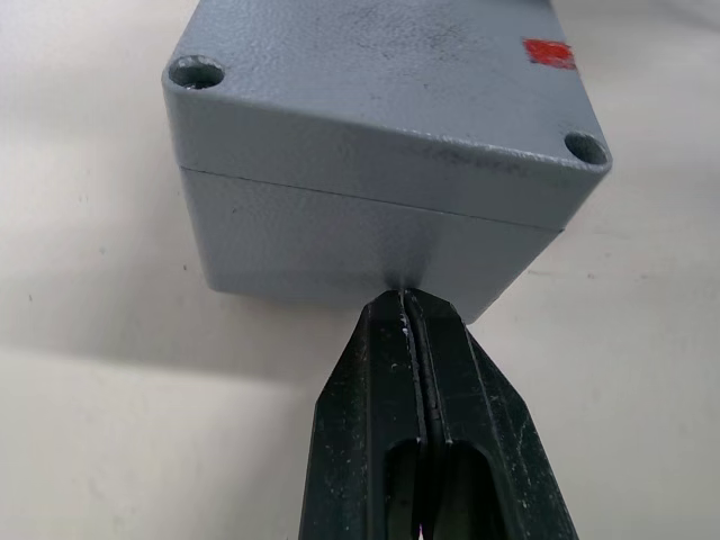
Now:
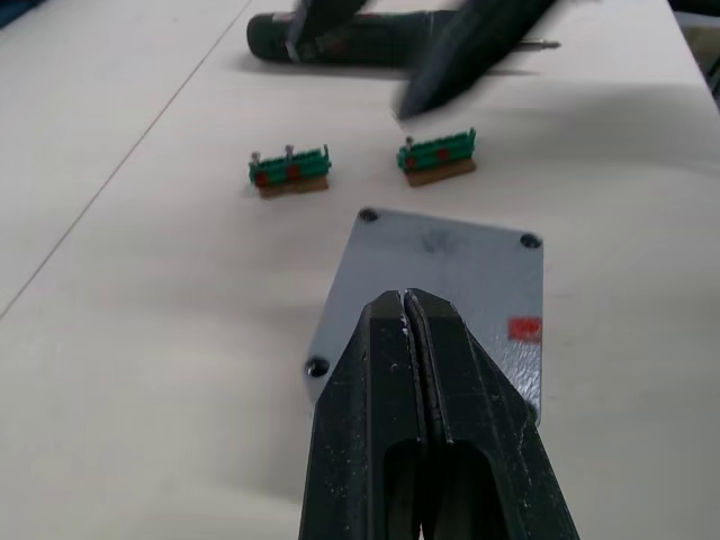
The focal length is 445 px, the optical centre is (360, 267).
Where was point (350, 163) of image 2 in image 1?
out of view
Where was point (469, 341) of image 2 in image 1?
on the gripper
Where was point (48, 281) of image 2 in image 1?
out of view
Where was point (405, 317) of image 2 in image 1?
on the gripper
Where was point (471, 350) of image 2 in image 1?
on the gripper
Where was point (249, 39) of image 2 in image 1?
out of view
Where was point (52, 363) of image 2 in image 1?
out of view
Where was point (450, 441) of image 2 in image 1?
on the gripper
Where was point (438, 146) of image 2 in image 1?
out of view
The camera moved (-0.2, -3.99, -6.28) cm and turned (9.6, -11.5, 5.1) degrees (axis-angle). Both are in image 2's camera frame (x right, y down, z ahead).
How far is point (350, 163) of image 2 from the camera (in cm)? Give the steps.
In image 1: out of view, so can't triangulate
Depth ≈ 27.3 cm
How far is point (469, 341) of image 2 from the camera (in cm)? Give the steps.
In image 1: it moves with the camera, so can't triangulate
Depth ≈ 7.2 cm
